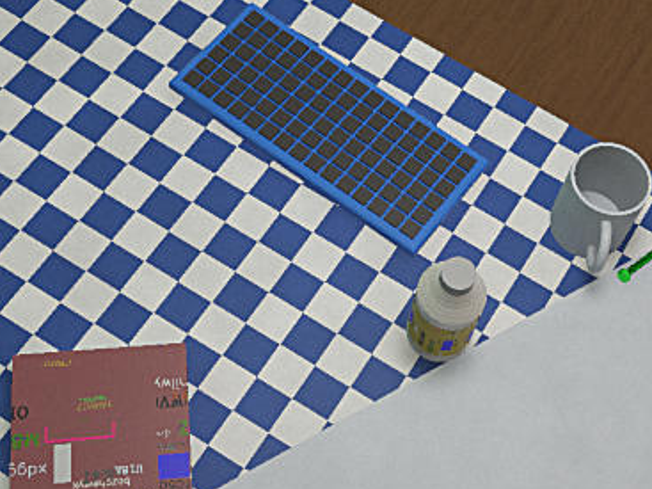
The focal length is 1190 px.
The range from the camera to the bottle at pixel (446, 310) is 1001mm.
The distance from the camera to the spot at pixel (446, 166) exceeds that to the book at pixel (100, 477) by 153mm.
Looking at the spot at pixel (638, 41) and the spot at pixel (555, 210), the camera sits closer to the spot at pixel (555, 210).
